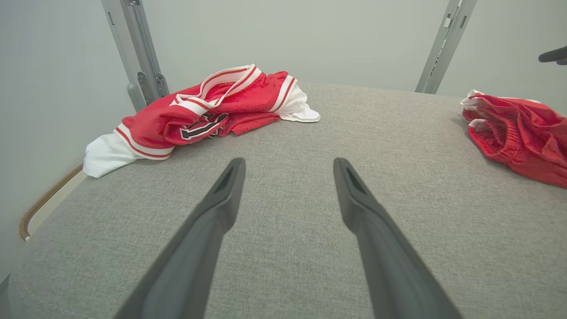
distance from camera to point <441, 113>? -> 377 mm
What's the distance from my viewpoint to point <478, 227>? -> 211 mm
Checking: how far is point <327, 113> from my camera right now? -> 358 mm
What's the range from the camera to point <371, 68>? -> 745 mm
